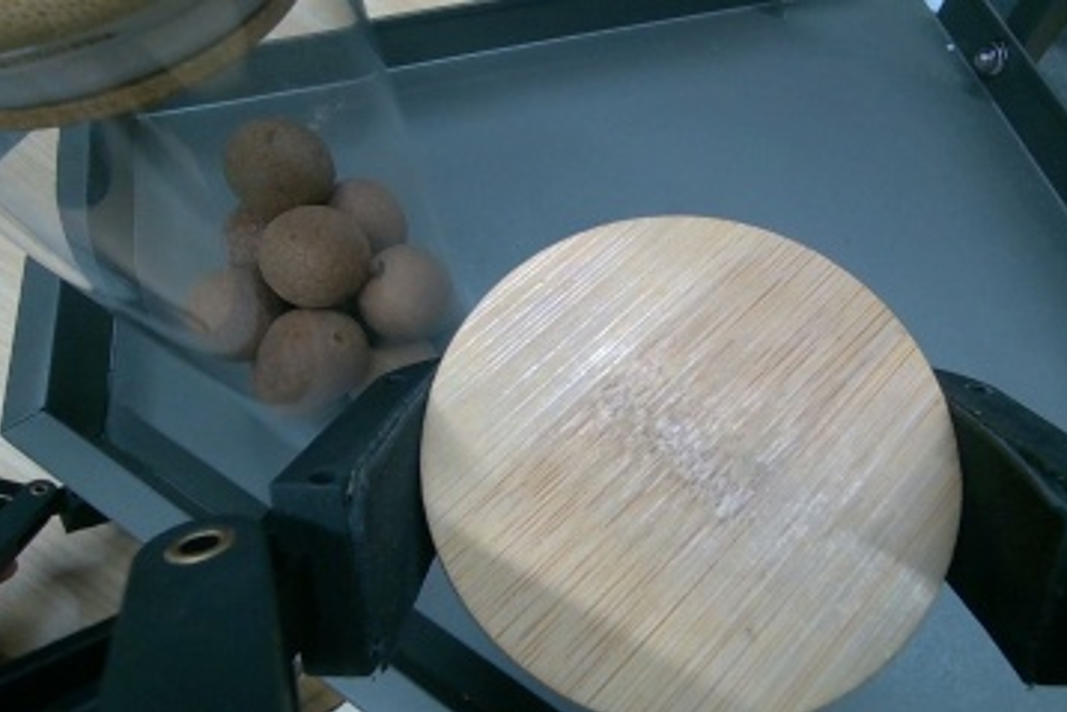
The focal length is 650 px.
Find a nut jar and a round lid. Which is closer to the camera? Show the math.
Nut jar: at (287, 269), depth ≈ 10.2 cm
Round lid: at (689, 472), depth ≈ 6.9 cm
Depths: 6.9 < 10.2
Answer: round lid
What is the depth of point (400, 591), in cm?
7.4
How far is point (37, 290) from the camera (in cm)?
16.4
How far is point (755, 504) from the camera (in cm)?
6.7
